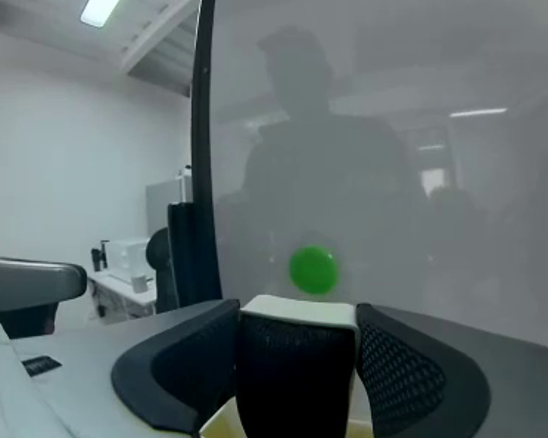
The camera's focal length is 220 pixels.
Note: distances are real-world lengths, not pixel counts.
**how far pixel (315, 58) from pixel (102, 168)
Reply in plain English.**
The Euclidean distance from pixel (315, 58) to pixel (102, 168) measures 254.6 centimetres.

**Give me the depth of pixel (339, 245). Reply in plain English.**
In this image, the depth of pixel (339, 245) is roughly 12.5 centimetres.

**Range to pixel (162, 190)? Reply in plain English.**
Pixel (162, 190) has a depth from the camera of 215.2 centimetres.

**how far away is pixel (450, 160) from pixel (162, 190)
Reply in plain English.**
From pixel (162, 190) to pixel (450, 160) it is 240.4 centimetres.

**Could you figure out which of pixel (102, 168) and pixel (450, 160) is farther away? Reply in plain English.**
In terms of distance to the camera, between pixel (102, 168) and pixel (450, 160) the larger belongs to pixel (102, 168).

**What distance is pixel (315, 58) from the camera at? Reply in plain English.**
Pixel (315, 58) appears at a camera distance of 12.4 centimetres.

